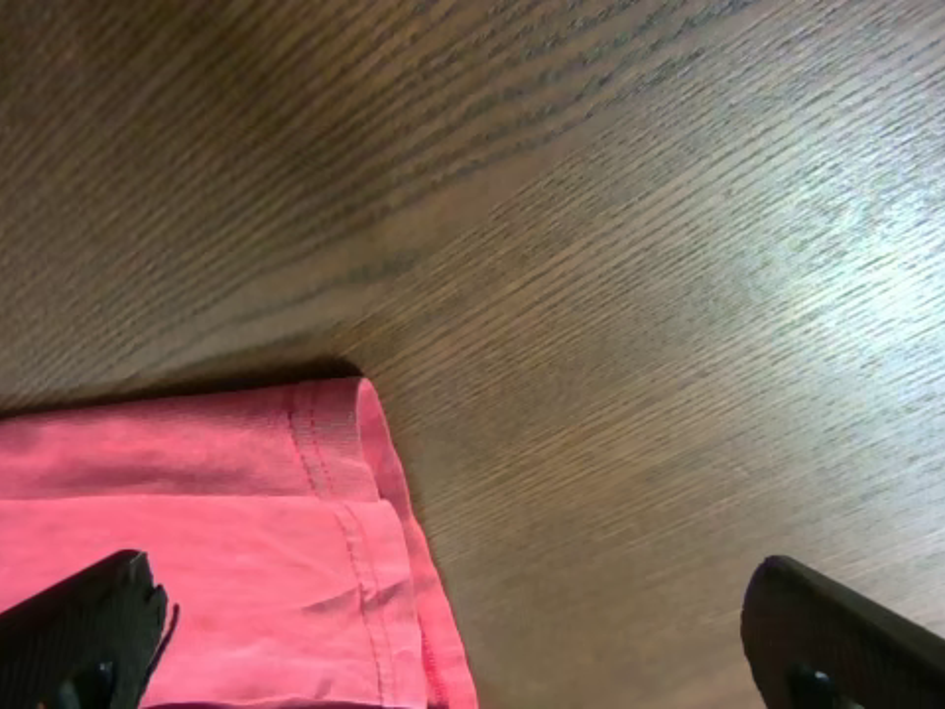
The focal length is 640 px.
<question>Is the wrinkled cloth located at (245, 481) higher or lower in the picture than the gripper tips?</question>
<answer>higher</answer>
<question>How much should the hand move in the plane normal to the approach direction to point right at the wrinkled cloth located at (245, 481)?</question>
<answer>left by 2.5in / down by 1.8in</answer>
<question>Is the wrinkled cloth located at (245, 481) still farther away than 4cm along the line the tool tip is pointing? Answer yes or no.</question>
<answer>yes</answer>
